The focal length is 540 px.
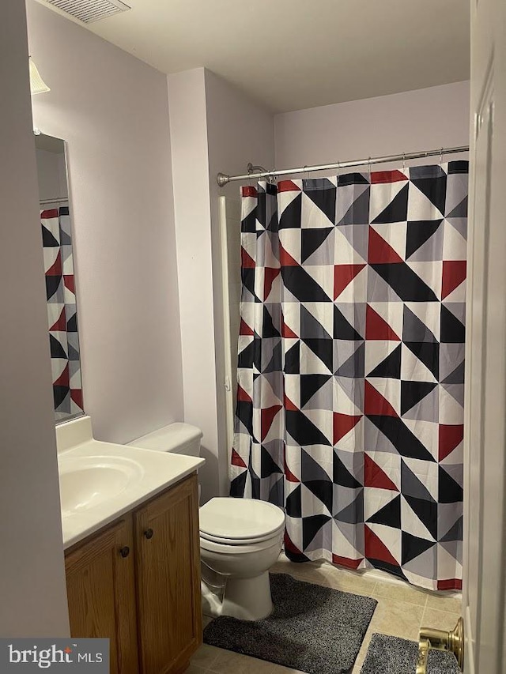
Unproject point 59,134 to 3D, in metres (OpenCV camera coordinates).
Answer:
(-0.76, -0.80, 2.15)

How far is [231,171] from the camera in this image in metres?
2.93

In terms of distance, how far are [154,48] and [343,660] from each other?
2671 mm

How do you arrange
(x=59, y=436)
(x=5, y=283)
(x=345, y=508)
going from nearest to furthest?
(x=5, y=283) → (x=59, y=436) → (x=345, y=508)

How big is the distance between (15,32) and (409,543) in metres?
2.46

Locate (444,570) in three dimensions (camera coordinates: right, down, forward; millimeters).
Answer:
(870, 1058, 2467)

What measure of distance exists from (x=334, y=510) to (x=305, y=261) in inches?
48.6

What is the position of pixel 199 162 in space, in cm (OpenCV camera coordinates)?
(-27, -88, 273)

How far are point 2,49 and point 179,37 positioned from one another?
1.50 meters

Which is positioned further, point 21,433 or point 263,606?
point 263,606

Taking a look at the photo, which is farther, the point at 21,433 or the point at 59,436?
the point at 59,436

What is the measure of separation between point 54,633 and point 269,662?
4.07 feet

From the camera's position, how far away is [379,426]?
8.46 ft

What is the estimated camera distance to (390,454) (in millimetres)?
2572

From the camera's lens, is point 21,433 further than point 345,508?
No

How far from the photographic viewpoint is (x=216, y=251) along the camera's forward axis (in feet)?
9.20

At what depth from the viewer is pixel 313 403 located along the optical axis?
270 cm

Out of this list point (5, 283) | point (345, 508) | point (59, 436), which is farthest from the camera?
point (345, 508)

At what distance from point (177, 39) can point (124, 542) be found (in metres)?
2.03

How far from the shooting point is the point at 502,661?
17.3 inches

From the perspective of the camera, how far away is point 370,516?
265cm

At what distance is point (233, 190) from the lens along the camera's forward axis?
9.77ft

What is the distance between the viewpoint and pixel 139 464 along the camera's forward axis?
193 cm
